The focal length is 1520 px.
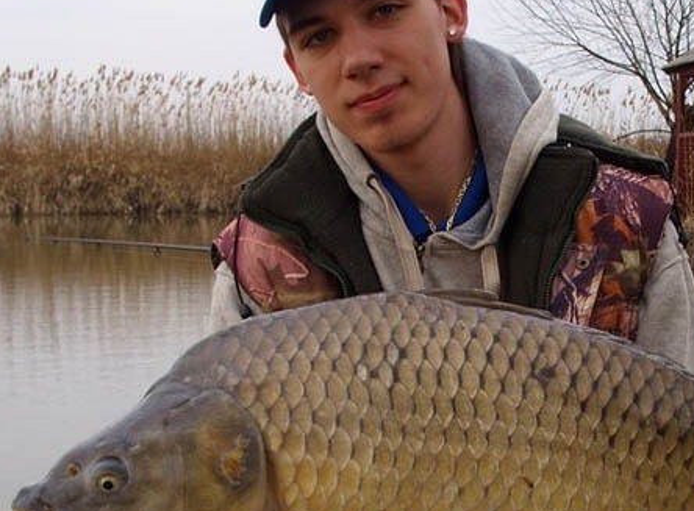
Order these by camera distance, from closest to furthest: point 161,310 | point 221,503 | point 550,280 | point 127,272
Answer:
point 221,503
point 550,280
point 161,310
point 127,272

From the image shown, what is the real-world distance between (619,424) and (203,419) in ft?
1.30

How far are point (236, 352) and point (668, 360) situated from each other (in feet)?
1.43

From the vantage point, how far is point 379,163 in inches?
73.4

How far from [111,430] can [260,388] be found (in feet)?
0.48

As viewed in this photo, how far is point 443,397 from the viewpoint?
142 centimetres

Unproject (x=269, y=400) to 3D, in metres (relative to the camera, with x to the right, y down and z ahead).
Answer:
(-0.07, 0.14, 1.43)

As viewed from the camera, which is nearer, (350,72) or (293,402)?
(293,402)

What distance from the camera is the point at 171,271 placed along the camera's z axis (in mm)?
15254

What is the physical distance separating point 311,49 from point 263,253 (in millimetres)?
251

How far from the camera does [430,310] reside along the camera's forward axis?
1.47 metres

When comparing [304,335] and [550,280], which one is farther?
[550,280]

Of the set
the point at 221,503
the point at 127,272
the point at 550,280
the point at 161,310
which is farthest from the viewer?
the point at 127,272

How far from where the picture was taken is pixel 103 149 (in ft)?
63.9

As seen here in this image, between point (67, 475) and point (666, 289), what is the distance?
0.79 meters

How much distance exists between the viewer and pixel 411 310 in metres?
1.47

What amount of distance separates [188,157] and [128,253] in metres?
3.05

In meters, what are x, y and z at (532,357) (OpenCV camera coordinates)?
(0.18, 0.10, 1.45)

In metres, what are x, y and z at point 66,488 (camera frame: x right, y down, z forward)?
(-0.26, 0.22, 1.42)

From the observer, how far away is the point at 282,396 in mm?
1428

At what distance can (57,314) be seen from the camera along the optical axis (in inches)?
467

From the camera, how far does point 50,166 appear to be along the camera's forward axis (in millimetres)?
19491

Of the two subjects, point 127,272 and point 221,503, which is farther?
point 127,272
